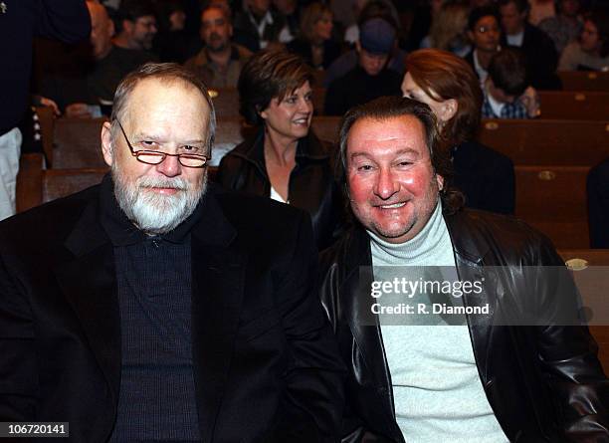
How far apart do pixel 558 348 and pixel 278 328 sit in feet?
2.56

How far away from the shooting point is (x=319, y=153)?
411 cm

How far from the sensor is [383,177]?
263cm

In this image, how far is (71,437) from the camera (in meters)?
2.33

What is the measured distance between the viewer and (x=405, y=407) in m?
2.61

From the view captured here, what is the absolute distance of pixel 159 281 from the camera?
253 centimetres

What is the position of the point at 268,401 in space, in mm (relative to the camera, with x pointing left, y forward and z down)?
(96, 2457, 475)

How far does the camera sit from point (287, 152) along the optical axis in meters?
4.16

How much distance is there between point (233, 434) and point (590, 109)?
4.52 meters

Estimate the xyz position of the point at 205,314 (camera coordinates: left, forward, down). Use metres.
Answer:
(0.26, 2.48, 0.25)

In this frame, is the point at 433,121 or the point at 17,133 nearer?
the point at 433,121

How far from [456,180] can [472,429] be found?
1.39m

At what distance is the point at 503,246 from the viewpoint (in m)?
2.67

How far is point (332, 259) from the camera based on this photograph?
2.79 metres

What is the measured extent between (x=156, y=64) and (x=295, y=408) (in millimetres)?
1019

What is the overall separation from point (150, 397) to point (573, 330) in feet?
3.84

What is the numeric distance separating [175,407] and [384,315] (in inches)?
25.9

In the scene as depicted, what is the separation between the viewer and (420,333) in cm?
265

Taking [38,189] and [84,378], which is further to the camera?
[38,189]

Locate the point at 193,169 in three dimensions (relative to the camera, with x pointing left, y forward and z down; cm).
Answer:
(30, 254, -14)
